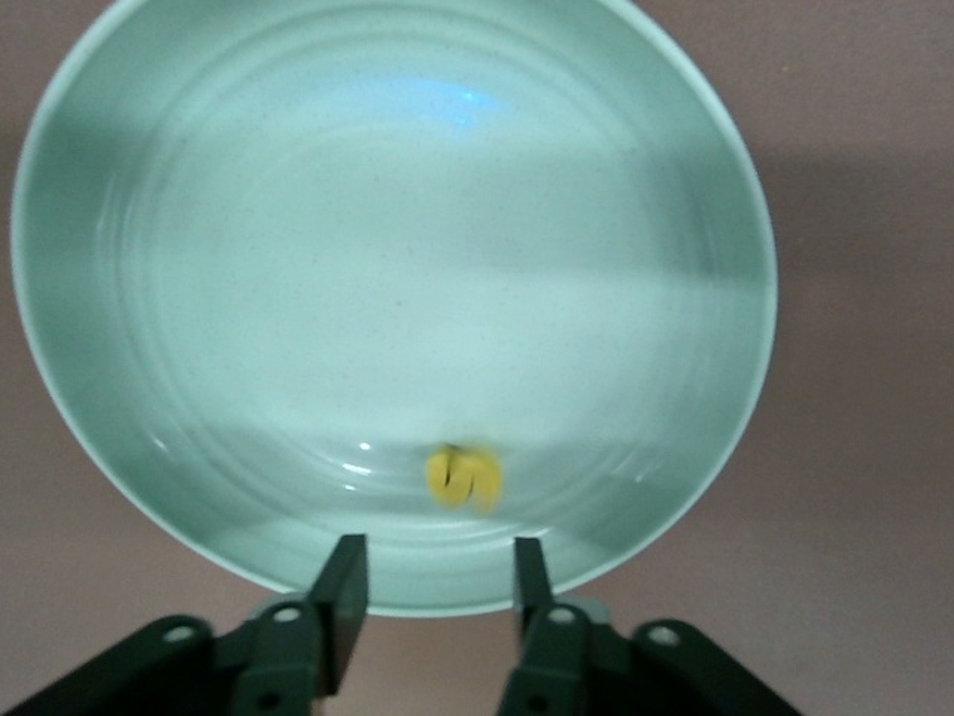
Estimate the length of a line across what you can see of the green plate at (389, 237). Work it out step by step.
Real size ≈ 19.5 cm
Opposite edges: (20, 308), (775, 308)
Size in pixels = 775 - 20 = 755 px
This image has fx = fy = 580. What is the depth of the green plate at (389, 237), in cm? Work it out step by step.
Depth = focal length * real size / size in pixels = 580 * 19.5 / 755 = 15.0 cm
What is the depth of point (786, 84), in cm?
14.6
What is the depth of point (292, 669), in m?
0.096
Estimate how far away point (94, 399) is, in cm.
17.1
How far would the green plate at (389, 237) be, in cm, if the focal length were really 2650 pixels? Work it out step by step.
Depth = focal length * real size / size in pixels = 2650 * 19.5 / 755 = 68.4 cm
